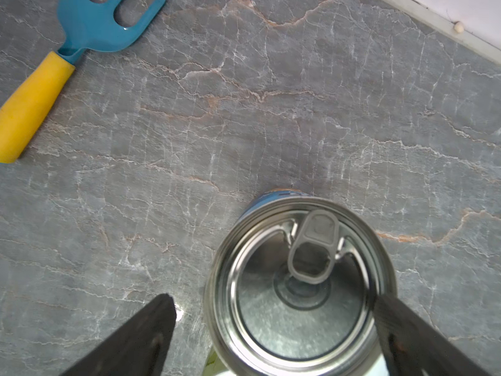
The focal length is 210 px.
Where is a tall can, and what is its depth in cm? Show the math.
Pixel: (303, 270)
Edge pixels: (207, 282), (395, 282)
Span in pixels = 395 - 207 = 188 px
True span ≈ 8.6 cm
Depth = focal length * true span / span in pixels = 210 * 8.6 / 188 = 9.6 cm
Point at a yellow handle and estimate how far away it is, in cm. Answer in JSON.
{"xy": [21, 118], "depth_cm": 18.0}
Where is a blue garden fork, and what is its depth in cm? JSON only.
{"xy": [92, 29], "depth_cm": 18.7}
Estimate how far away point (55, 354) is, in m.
0.202
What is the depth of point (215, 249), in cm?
20.3
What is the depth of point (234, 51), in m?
0.200
